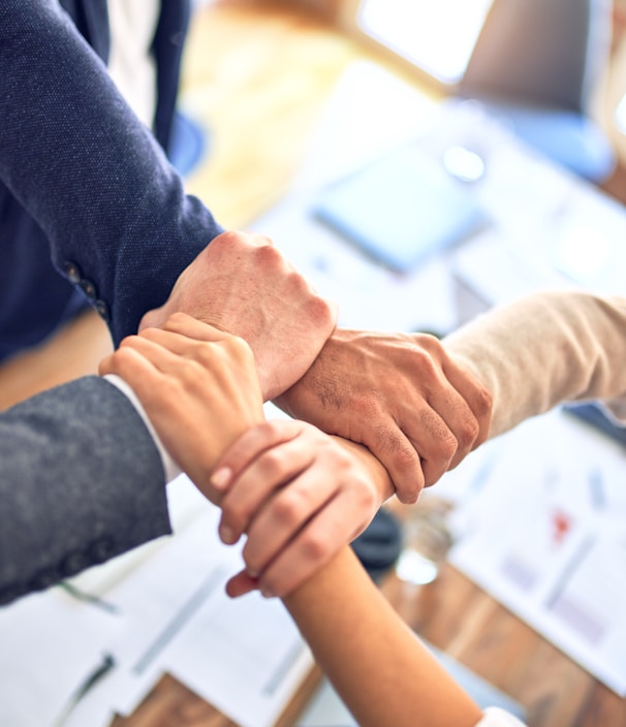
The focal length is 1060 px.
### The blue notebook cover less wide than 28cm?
yes

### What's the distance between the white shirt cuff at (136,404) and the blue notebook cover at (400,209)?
75.7cm

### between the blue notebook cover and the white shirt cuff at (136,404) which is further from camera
the blue notebook cover

